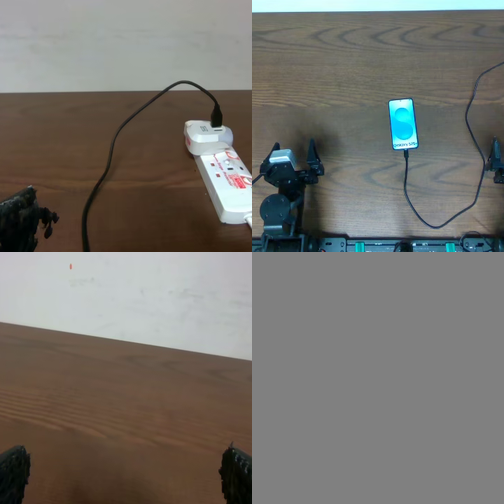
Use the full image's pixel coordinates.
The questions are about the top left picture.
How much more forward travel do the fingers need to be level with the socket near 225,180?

7.0 in.

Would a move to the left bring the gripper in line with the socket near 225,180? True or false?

False.

